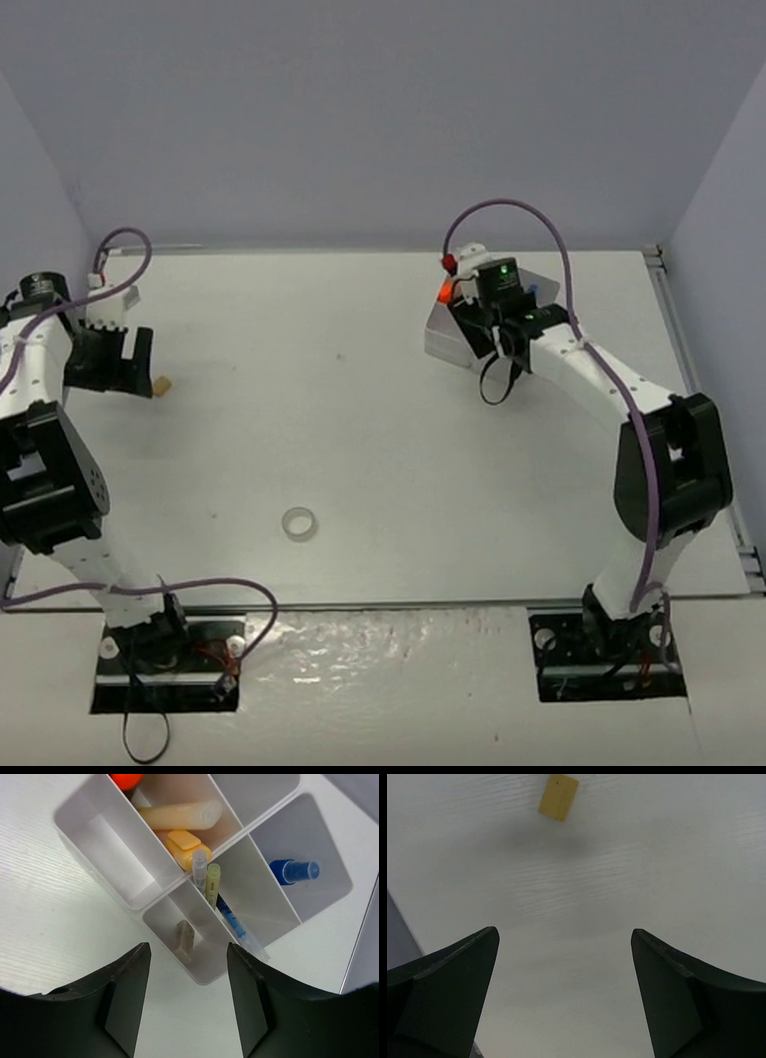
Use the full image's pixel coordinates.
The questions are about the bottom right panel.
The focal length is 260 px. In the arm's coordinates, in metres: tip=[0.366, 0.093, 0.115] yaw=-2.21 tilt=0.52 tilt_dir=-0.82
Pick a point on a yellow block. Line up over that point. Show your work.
Yellow block: at (558, 786)
Going straight down, the gripper lands at: (558, 884)
Gap right in the image ~ 0.001 m
Gap up in the image ~ 0.082 m
Image right, in the arm's axes = (cos(yaw), sin(yaw)) = (cos(-2.21), sin(-2.21)) = (-0.597, -0.803)
Image up, in the arm's axes = (-sin(yaw), cos(yaw)) = (0.803, -0.597)
Move = gap right * image right + gap up * image up = 0.001 * (-0.597, -0.803) + 0.082 * (0.803, -0.597) = (0.065, -0.050) m
New position = tip + move = (0.366, 0.093) + (0.065, -0.050) = (0.431, 0.043) m
Length of the move = sqrt(0.065**2 + (-0.050)**2) = 0.082 m
Already lined up (within 0.02 m)? 0.082 >= 0.02, so no
